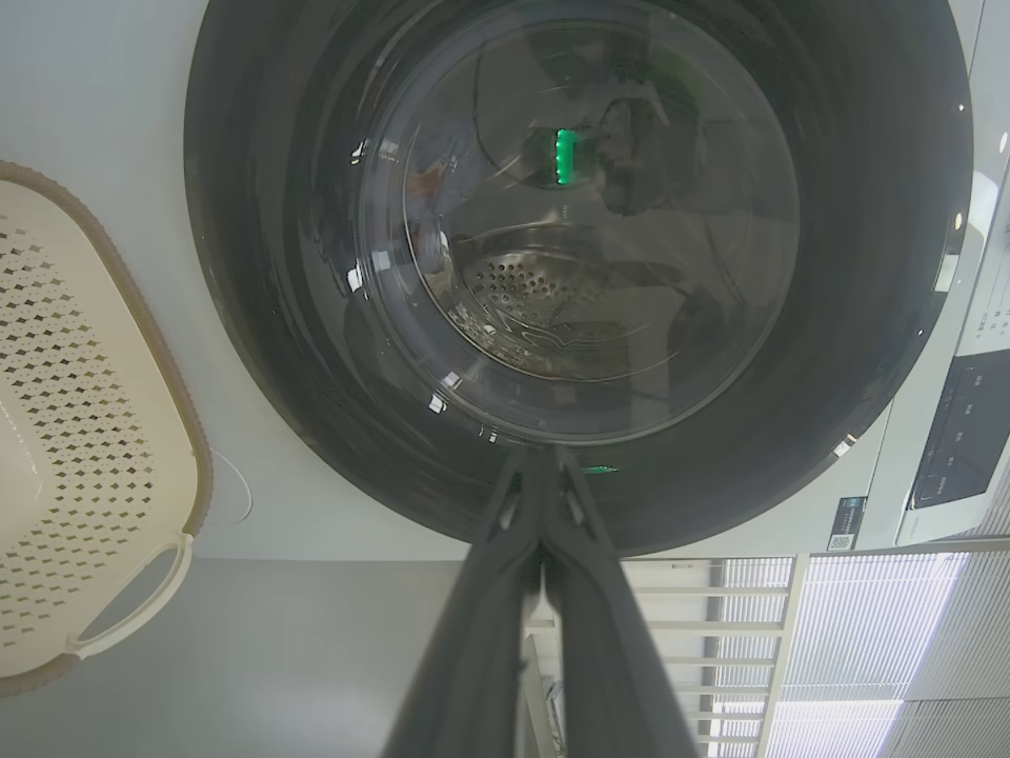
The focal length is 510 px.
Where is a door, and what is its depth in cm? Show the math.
Pixel: (861, 315)
Endpoints: (207, 277), (934, 277)
Apparent span = 934 − 207 = 727 px
Actual span ≈ 47.0 cm
Distance from the camera = focal length × actual span / apparent span = 510 × 47.0 / 727 = 33.0 cm
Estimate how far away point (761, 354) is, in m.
0.368
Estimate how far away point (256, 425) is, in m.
0.454
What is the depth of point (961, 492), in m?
0.456
